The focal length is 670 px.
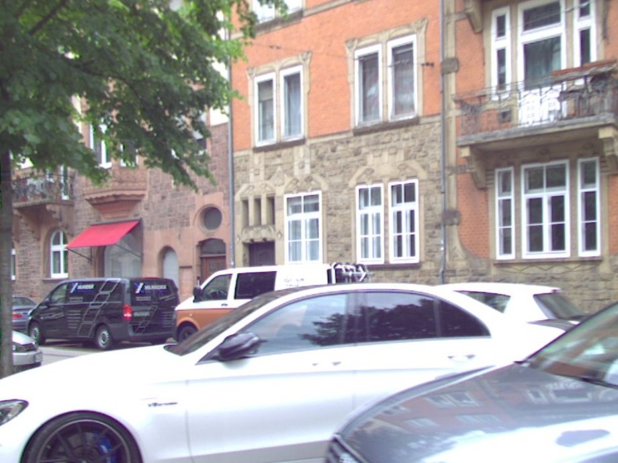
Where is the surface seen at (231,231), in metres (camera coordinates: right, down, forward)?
(-2.37, 0.03, 20.46)

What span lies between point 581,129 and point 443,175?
142 inches

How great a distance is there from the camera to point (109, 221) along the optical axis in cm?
2434

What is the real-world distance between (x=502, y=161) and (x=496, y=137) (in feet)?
3.37

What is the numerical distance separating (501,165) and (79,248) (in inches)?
592

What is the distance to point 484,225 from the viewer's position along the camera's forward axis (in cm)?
1545

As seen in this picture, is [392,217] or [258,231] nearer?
[392,217]

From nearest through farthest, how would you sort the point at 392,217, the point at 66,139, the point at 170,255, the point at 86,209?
the point at 66,139 → the point at 392,217 → the point at 170,255 → the point at 86,209

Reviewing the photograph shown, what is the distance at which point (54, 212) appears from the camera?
82.8ft

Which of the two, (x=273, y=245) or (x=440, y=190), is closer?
(x=440, y=190)

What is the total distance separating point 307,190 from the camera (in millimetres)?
18785

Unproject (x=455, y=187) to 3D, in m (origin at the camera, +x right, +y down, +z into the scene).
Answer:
(3.45, -1.00, 15.91)

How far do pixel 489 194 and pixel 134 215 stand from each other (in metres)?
13.0

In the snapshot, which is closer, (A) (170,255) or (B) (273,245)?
(B) (273,245)

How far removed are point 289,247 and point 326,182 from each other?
7.34 ft

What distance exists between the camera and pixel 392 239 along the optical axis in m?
17.1

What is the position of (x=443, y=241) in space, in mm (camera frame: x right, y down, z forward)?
(3203, 257, 16048)

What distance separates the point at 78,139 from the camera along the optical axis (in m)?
6.08

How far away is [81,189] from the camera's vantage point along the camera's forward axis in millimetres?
25563

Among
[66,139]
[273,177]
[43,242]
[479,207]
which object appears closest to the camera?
[66,139]

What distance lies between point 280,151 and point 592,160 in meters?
8.64

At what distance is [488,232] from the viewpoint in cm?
1538

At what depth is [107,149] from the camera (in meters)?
9.11
